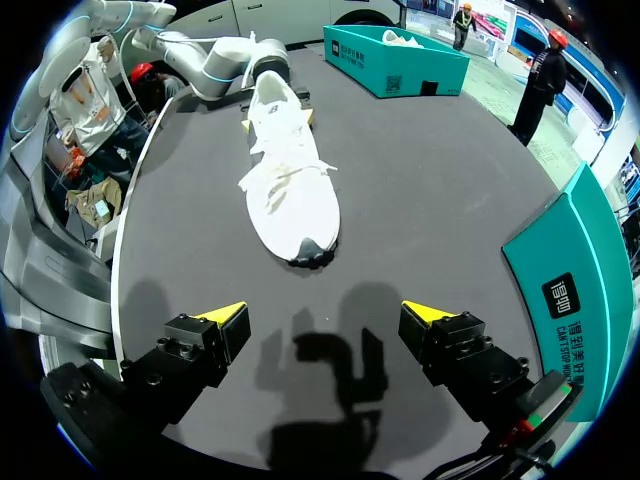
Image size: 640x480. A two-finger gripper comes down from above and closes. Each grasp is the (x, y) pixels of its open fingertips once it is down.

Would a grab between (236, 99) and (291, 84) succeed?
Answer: No

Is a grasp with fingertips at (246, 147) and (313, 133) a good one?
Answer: Yes

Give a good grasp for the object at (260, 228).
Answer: [[248, 162], [317, 140]]

